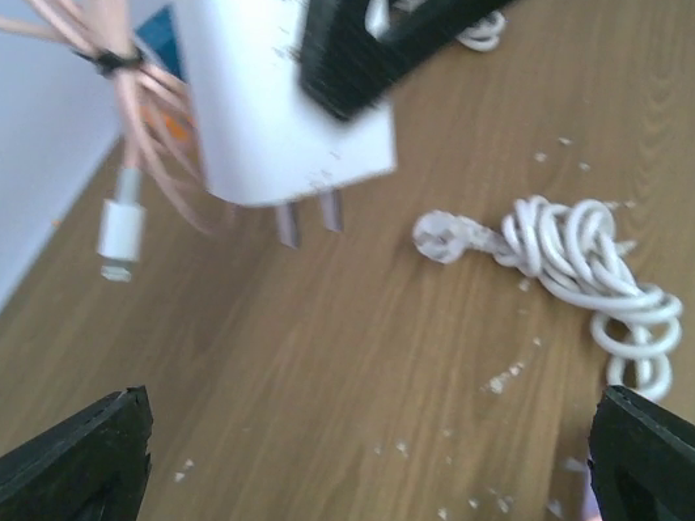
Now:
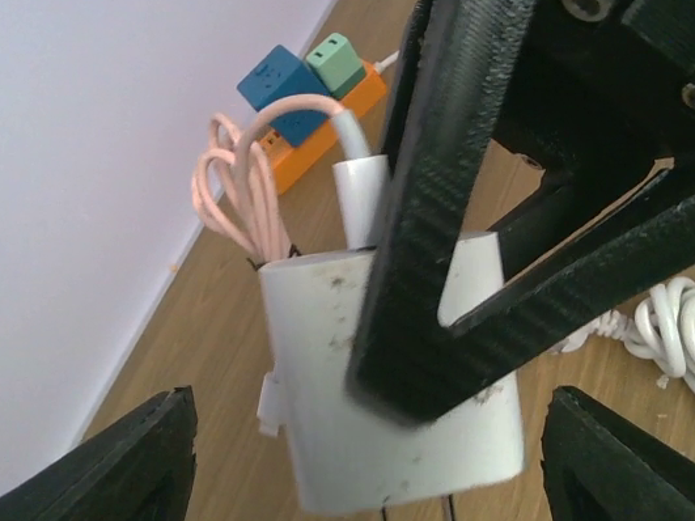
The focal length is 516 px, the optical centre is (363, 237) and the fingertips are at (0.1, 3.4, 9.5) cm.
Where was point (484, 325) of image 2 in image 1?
[399, 42]
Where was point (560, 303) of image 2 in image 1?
[442, 27]
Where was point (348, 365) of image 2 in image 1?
[293, 72]
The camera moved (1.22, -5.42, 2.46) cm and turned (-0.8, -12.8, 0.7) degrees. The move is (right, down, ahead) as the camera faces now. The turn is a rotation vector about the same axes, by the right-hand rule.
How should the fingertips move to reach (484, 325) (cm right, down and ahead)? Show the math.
In image 1: (399, 42)
Lens distortion: small
With the camera's turn undone = (399, 42) rotated by (0.8, 12.8, -0.7) degrees = (517, 24)
Parallax in y = 24 - 325 = -301 px
Pixels from centre = 24 - 237 = -213 px
Depth = (focal length * move down - pixels from centre * move ahead) / parallax = (516 * (-5.42) - (-213) * 2.46) / (-301) = (-2796.72 - (-523.98)) / (-301) = -2272.74 / (-301) = 7.6 cm
Right of the camera = (x - centre x) * depth / focal length = (484 - 363) * 7.6 / 516 = 1.8 cm
Down from the camera = (y - centre y) * depth / focal length = (325 - 237) * 7.6 / 516 = 1.3 cm
From the fingertips = (right, down, depth) - fingertips = (1.8, 1.3, 7.6) - (0.1, 3.4, 9.5) = (1.7, -2.1, -1.9) cm
Between the fingers? no
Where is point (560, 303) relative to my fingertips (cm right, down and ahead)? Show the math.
In image 1: (442, 27)
Lens distortion: small
With the camera's turn undone = (442, 27) rotated by (0.8, 12.8, -0.7) degrees = (564, 3)
Parallax in y = 3 - 303 = -300 px
Pixels from centre = 3 - 237 = -234 px
Depth = (focal length * move down - pixels from centre * move ahead) / parallax = (516 * (-5.42) - (-234) * 2.46) / (-300) = (-2796.72 - (-575.64)) / (-300) = -2221.08 / (-300) = 7.4 cm
Right of the camera = (x - centre x) * depth / focal length = (560 - 363) * 7.4 / 516 = 2.8 cm
Down from the camera = (y - centre y) * depth / focal length = (303 - 237) * 7.4 / 516 = 0.9 cm
From the fingertips = (right, down, depth) - fingertips = (2.8, 0.9, 7.4) - (0.1, 3.4, 9.5) = (2.7, -2.5, -2.1) cm
Between the fingers? no
